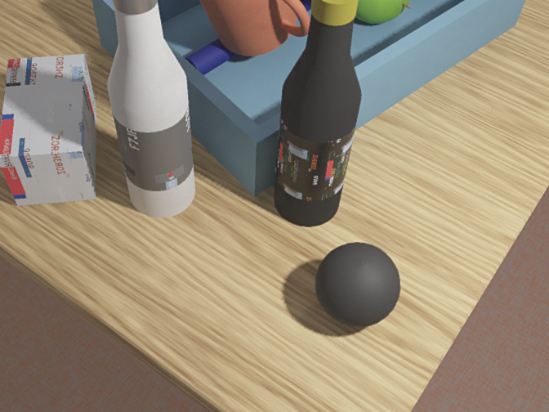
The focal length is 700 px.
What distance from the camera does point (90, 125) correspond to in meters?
0.636

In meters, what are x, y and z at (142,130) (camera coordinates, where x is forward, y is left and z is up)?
(0.524, 0.100, 0.057)

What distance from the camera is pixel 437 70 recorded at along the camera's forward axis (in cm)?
72.9

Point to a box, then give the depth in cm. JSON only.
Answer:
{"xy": [48, 130], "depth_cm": 58.2}

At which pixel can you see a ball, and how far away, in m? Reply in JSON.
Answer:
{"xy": [357, 284], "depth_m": 0.519}

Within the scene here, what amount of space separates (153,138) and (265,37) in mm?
200

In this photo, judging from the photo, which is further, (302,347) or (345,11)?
(302,347)

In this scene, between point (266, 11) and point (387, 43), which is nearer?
point (266, 11)

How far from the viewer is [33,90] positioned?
0.608 m

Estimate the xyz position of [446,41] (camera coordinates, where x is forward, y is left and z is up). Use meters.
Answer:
(0.696, -0.170, 0.163)

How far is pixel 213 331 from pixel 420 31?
343 mm

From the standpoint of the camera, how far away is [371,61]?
0.640 m

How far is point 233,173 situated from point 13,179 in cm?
19.5

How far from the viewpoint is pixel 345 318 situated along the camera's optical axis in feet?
1.742

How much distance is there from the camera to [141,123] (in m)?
0.519

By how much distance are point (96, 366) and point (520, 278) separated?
36.46 inches

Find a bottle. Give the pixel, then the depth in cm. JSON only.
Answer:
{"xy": [318, 118], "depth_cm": 50.8}

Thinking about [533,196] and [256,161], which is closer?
[256,161]

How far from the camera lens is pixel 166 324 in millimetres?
560

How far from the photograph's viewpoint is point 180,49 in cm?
74.3
